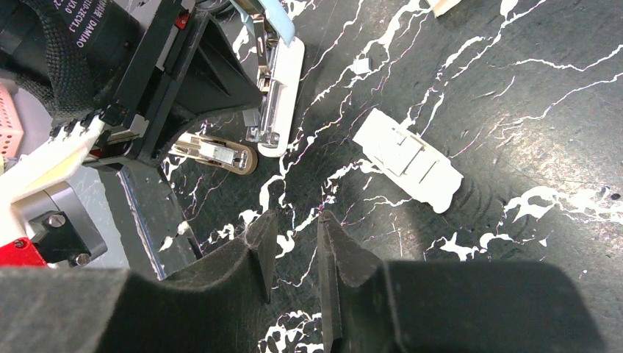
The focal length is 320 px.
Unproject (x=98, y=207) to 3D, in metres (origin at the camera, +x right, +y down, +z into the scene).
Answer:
(-0.321, 0.041, 0.475)

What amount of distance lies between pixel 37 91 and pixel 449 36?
0.769 feet

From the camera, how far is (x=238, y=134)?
31.8cm

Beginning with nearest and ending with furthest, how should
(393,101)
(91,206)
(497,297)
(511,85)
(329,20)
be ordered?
(497,297)
(511,85)
(393,101)
(329,20)
(91,206)

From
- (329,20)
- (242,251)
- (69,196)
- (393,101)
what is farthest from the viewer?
(329,20)

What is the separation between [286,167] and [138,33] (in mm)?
154

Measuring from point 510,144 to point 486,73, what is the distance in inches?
1.87

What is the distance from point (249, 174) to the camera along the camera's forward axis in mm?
307

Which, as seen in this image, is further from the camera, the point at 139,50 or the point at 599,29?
the point at 599,29

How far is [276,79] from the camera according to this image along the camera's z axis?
0.264 metres

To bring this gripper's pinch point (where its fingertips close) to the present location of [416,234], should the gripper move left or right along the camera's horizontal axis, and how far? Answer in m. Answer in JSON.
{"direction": "right", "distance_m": 0.079}

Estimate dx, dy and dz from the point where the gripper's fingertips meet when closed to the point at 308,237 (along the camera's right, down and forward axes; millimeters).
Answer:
(5, 30, 117)

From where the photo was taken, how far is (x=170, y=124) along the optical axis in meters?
0.179

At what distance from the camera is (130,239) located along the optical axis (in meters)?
0.419

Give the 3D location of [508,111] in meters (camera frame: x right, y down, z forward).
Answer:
(0.118, -0.041, 0.191)

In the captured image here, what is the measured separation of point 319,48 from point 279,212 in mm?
145

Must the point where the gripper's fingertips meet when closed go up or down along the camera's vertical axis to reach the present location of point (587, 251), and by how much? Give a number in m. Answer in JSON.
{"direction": "down", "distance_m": 0.021}

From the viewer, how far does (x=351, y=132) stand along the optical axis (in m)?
0.249

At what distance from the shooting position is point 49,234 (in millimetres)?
131

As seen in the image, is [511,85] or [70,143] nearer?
[70,143]

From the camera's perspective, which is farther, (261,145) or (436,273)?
(261,145)

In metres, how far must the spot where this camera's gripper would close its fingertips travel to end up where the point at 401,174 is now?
0.100

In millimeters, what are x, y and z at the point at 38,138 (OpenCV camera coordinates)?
(-563, -85, 648)

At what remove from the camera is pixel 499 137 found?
19.2cm

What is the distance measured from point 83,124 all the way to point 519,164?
9.17 inches

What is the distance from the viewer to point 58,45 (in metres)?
0.133

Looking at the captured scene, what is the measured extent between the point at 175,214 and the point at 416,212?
27.9 cm
